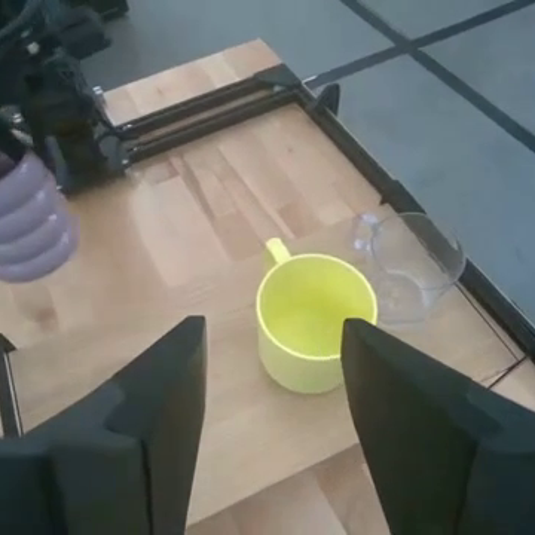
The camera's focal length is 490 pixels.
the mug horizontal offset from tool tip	19.0 centimetres to the left
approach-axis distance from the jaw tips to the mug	27.8 centimetres
